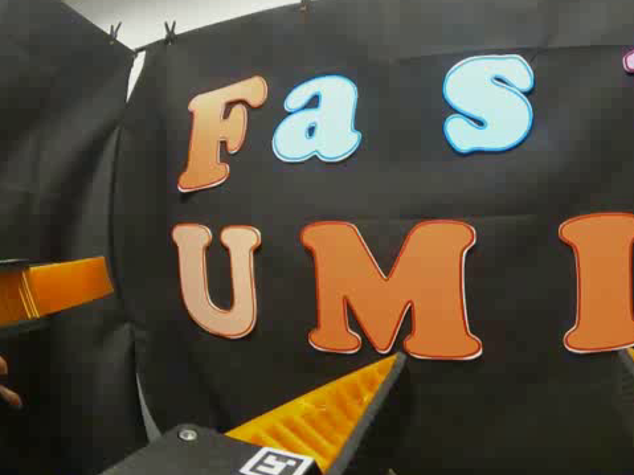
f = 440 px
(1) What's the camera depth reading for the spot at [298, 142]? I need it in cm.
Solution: 87.2 cm
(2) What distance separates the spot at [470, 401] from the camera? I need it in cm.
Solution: 71.3 cm
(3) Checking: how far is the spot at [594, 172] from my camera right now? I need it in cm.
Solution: 60.9 cm
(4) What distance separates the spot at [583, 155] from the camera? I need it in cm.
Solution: 61.5 cm
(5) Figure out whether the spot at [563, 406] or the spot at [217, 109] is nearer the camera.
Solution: the spot at [563, 406]
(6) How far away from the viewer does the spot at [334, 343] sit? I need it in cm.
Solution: 81.3 cm
